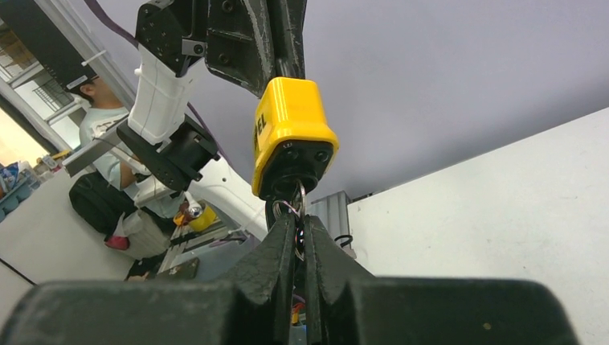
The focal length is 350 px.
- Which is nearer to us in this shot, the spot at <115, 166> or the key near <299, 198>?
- the key near <299, 198>
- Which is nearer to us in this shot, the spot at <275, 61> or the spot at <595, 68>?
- the spot at <275, 61>
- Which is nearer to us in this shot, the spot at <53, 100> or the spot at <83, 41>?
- the spot at <83, 41>
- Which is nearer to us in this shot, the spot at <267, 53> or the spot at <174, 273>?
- the spot at <267, 53>
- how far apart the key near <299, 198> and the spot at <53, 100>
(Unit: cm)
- around 308.5 centimetres
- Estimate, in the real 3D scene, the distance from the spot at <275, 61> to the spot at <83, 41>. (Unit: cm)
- around 66.7 centimetres
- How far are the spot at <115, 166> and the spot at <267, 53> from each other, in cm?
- around 151.1 centimetres
